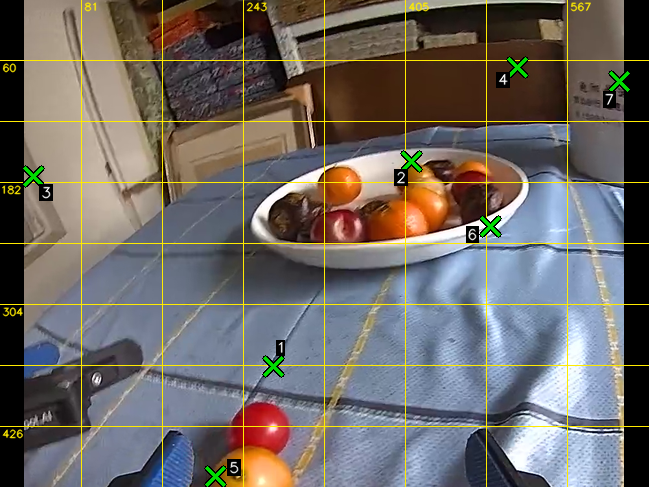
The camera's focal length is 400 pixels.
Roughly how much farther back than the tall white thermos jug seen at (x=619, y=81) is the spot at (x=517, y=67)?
~70.1 cm.
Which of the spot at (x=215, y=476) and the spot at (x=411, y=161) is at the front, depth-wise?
The spot at (x=215, y=476).
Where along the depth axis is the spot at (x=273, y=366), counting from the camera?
~23.8 cm.
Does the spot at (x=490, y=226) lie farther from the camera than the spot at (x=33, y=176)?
Nope.
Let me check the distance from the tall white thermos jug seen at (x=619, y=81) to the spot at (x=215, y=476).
~47.5 cm.
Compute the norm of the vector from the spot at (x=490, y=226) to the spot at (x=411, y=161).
~22.2 cm.
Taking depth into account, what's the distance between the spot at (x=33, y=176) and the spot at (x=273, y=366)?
~134.4 cm.
